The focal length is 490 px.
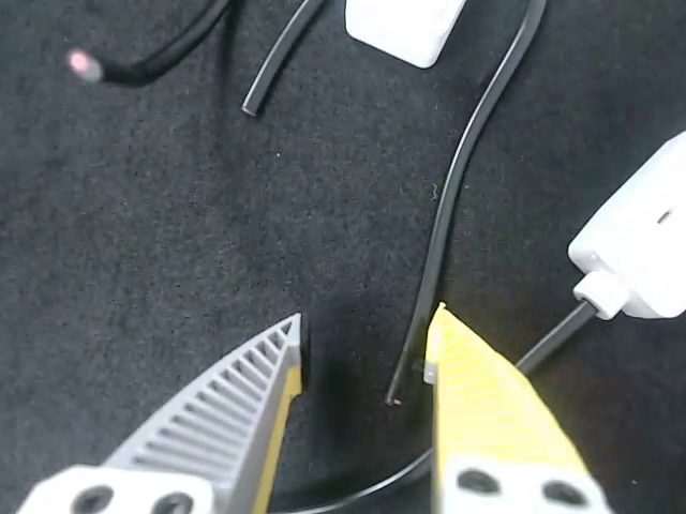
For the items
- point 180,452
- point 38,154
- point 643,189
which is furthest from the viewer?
point 38,154

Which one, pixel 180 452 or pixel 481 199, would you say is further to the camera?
pixel 481 199

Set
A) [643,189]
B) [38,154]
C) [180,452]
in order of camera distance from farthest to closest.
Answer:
[38,154] → [643,189] → [180,452]

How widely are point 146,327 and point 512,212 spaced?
0.361 ft

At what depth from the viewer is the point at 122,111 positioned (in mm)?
146

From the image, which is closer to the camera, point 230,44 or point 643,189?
point 643,189

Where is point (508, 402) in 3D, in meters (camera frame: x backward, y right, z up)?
(-0.093, 0.034, -0.029)

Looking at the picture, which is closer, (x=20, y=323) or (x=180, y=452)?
(x=180, y=452)

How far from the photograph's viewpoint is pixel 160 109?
14.6 centimetres

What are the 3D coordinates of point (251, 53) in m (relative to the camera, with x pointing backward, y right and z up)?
(-0.148, -0.024, 0.060)

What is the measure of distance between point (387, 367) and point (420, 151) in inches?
2.50

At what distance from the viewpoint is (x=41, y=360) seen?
0.138 meters

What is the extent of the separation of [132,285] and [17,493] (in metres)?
0.065

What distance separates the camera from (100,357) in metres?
0.138

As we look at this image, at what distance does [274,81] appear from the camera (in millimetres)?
147

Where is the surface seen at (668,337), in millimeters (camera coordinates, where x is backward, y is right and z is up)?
(-137, 94, -24)

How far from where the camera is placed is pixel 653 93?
145 millimetres

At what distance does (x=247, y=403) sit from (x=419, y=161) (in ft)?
0.282

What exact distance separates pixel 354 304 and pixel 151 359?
59mm

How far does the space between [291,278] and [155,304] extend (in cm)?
3.9

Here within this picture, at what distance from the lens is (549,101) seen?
14.5 cm

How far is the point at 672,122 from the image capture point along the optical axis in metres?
0.144

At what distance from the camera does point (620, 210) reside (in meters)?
0.127
